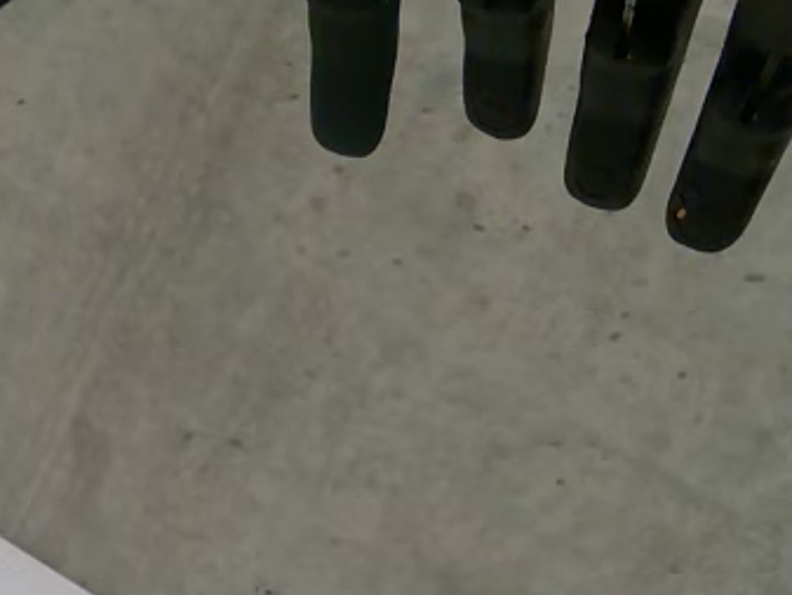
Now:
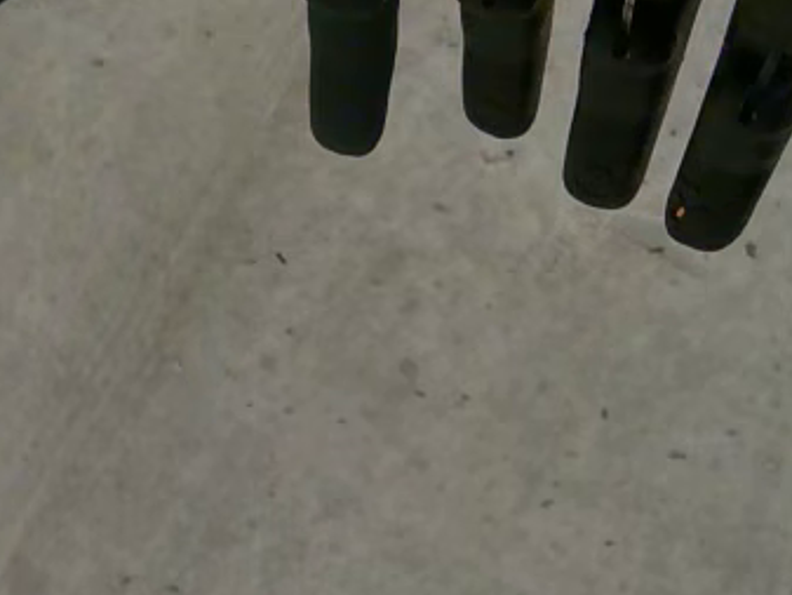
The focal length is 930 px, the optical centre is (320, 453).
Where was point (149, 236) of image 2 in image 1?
[185, 76]
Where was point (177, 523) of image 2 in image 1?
[234, 377]
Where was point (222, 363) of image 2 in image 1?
[270, 208]
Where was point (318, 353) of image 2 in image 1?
[370, 191]
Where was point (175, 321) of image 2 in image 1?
[218, 166]
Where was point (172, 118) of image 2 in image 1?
out of view
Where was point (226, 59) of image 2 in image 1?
out of view
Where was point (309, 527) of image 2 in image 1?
[368, 374]
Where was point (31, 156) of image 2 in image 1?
out of view
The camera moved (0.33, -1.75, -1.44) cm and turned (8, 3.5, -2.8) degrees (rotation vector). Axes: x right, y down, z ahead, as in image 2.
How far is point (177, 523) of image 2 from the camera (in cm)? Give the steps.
Match in image 1: (234, 377)
Lens distortion: small
With the camera's turn undone = (234, 377) rotated by (-8, -3.5, 2.8) degrees = (177, 501)
Parallax in y = 501 - 523 = -22 px
Pixels from centre = 501 - 453 = 48 px
Depth = (focal length × move down - pixels from centre × move ahead) / parallax = (930 × (-1.75) - 48 × (-1.44)) / (-22) = (-1627.5 - (-69.12)) / (-22) = -1558.38 / (-22) = 70.8 cm
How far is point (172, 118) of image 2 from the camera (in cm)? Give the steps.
Match in image 1: out of view, so can't triangulate
Estimated depth ≈ 71.9 cm
